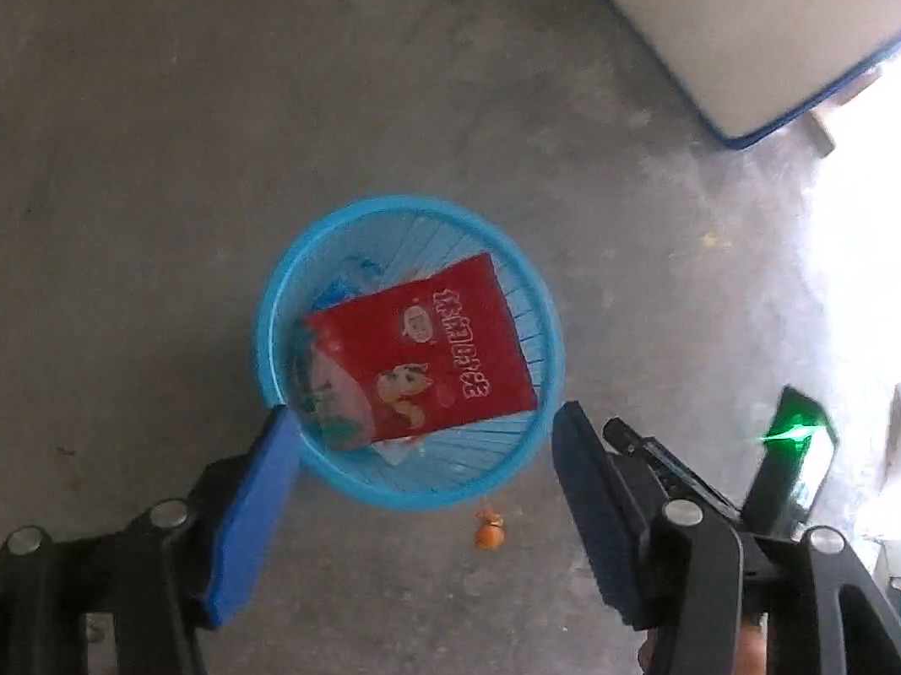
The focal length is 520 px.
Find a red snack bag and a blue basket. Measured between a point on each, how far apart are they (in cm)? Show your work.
Red snack bag: at (423, 355), depth ≈ 44.9 cm
Blue basket: at (399, 238), depth ≈ 45.4 cm
Difference across the image ≈ 10.4 cm
Depth difference = 45.4 − 44.9 = 0.5 cm
Distance = √(difference across the image² + depth difference²) = √(10.4² + 0.5²) = 10.4 cm
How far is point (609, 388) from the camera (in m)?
0.711
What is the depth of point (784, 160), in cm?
112.9
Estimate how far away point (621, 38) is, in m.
1.003
